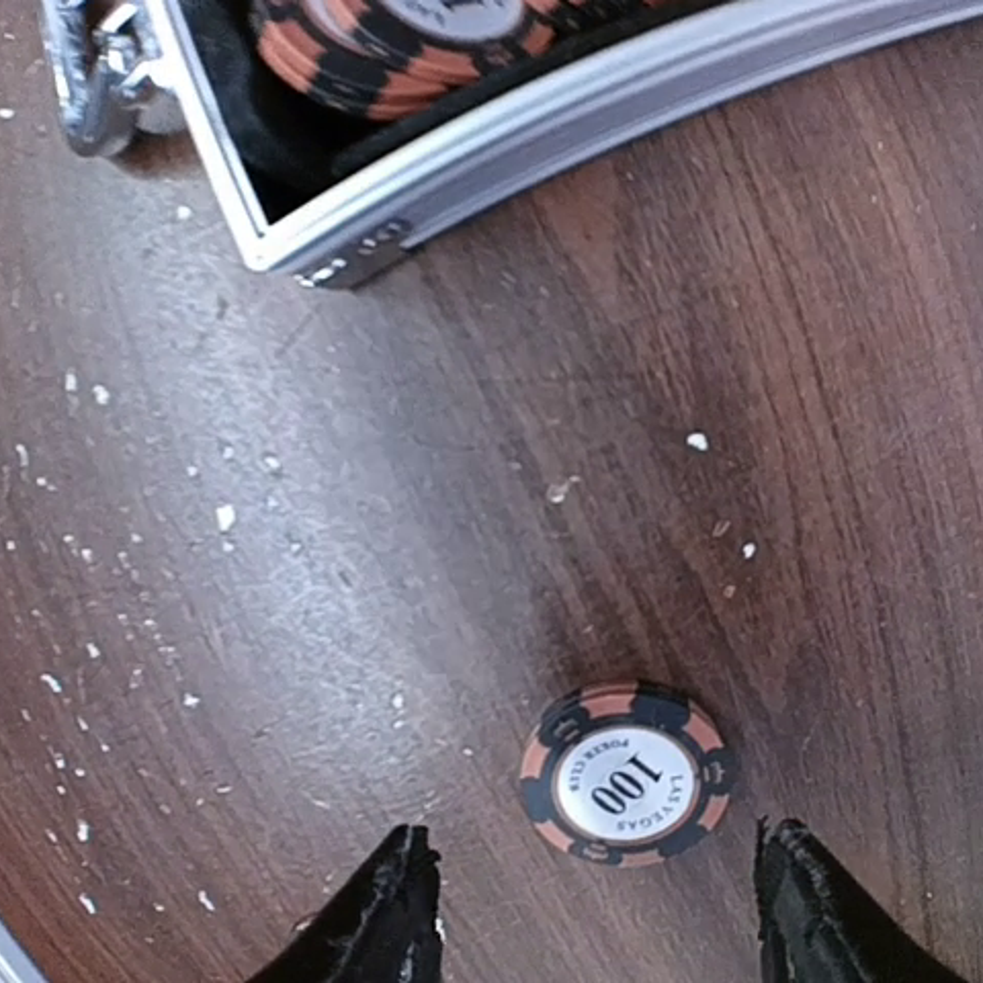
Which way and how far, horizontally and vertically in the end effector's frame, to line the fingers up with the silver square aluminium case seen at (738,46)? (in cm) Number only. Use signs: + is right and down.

(1.9, -11.0)

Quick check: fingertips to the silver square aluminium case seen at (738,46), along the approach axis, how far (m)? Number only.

0.036

